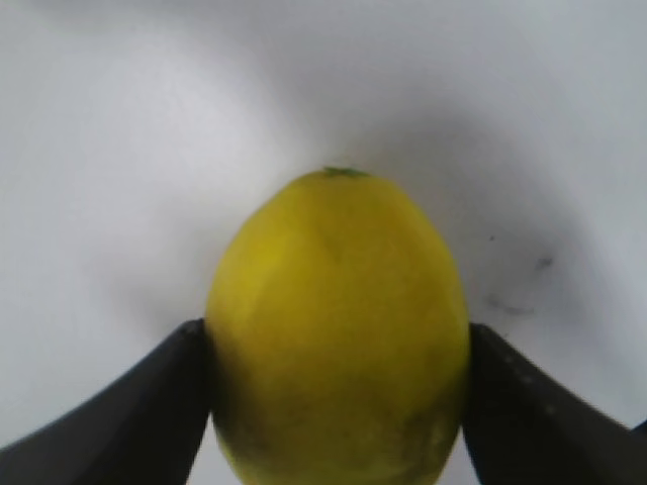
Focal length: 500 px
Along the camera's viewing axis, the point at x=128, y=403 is 8.2 centimetres out.
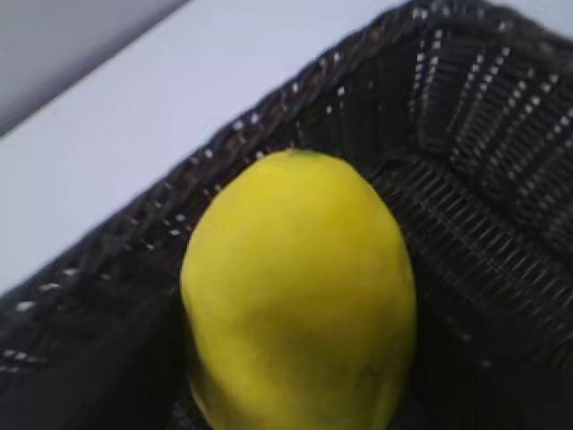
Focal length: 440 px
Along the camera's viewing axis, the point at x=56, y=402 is 6.7 centimetres out.
